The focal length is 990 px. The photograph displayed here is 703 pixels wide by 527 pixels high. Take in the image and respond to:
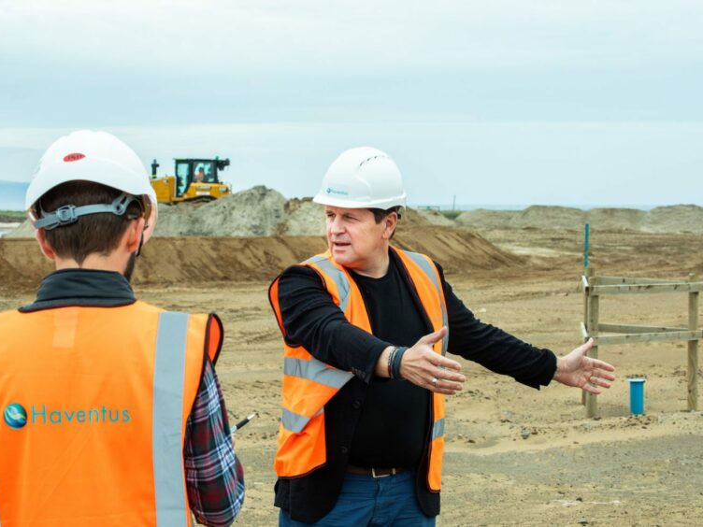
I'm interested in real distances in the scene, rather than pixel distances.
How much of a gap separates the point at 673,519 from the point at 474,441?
314cm

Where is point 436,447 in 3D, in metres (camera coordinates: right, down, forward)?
(0.29, 0.63, 3.41)

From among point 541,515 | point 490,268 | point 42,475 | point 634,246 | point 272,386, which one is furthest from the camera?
point 634,246

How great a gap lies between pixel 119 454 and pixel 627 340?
8219mm

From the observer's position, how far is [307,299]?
127 inches

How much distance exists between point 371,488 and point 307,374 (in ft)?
1.42

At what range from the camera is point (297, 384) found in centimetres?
329

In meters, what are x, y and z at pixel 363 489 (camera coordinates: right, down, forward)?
(0.04, 0.74, 3.26)

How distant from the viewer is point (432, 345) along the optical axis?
9.49 feet

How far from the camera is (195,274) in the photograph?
24.4m

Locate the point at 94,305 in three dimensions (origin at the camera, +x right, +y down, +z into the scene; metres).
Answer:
(-0.55, 0.09, 2.11)

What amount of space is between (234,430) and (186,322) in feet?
2.92

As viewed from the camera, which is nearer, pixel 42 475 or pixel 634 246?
pixel 42 475

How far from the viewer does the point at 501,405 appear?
11.1 meters

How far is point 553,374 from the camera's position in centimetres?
368

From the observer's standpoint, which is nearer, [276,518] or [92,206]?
[92,206]

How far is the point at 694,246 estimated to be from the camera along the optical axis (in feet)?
122

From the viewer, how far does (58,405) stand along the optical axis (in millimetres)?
2031

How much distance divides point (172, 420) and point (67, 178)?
585 millimetres

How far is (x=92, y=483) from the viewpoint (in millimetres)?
2039

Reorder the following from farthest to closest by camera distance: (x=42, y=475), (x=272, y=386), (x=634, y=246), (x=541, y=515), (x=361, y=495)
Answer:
(x=634, y=246) → (x=272, y=386) → (x=541, y=515) → (x=361, y=495) → (x=42, y=475)

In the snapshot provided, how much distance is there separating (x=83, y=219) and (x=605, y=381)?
2.23 metres

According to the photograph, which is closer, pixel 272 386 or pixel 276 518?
pixel 276 518
